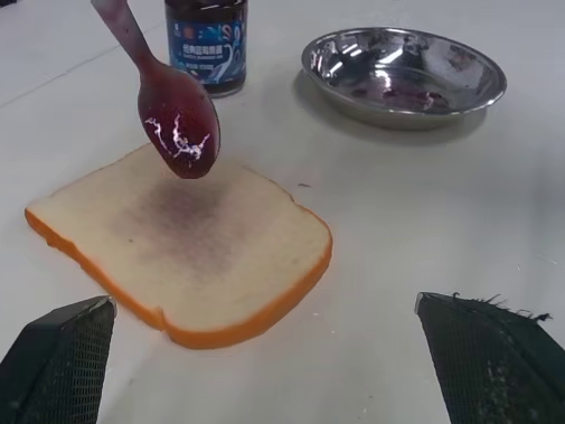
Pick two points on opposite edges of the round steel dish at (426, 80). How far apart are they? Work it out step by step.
Physical size ≈ 13.5 cm
Edges: (302, 71), (506, 87)
Apparent size = √((506 − 302)² + (87 − 71)²) = 205 px
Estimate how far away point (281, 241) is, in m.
0.21
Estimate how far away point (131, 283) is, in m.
0.19
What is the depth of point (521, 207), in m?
0.25
